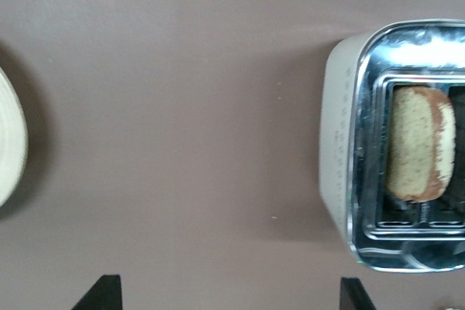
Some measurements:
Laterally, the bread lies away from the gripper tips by 154 mm right.
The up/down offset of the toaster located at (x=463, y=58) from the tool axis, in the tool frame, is 122 mm up.
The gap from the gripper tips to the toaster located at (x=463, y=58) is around 294 mm.
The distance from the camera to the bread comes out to 318 mm.
